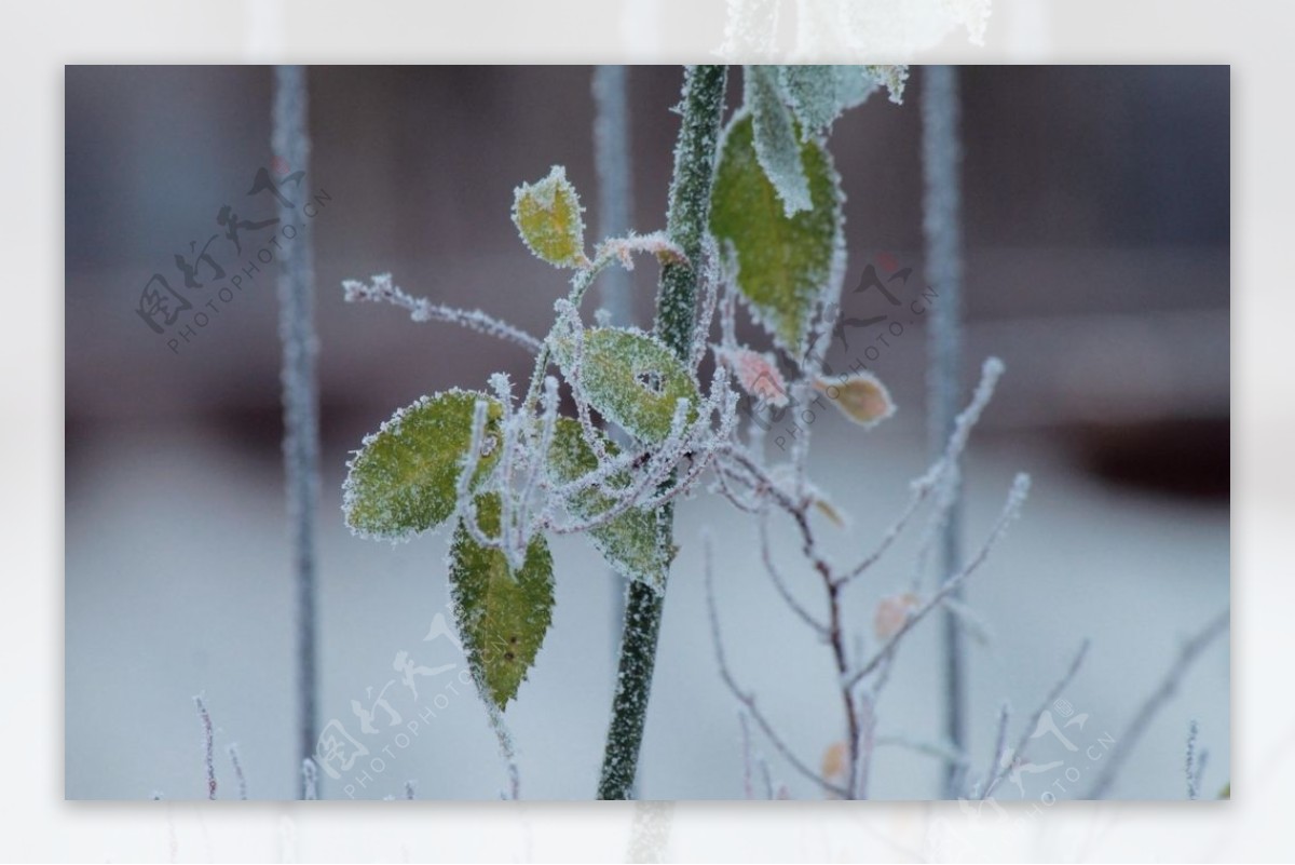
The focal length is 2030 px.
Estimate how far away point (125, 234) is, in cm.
41.3
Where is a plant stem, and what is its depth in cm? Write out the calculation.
Position in the image: (676, 340)
Opposite edges: (619, 797), (707, 66)
Span in the image = √((707 - 619)² + (797 - 66)²) = 736 px
True span ≈ 14.0 cm
Distance from the camera = focal length · true span / span in the image = 2030 · 14.0 / 736 = 38.6 cm
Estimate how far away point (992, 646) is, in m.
0.414
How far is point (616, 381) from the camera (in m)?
0.383
